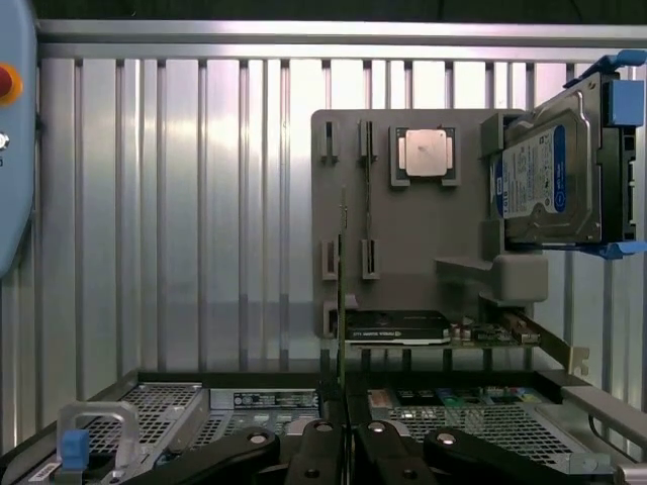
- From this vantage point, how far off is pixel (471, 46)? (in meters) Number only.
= 0.385
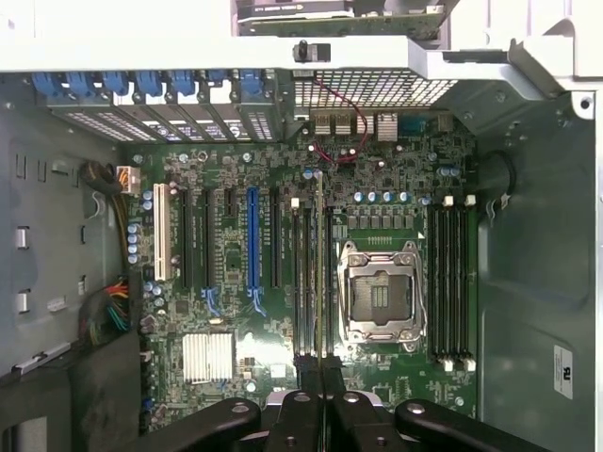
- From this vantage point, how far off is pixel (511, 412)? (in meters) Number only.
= 0.290
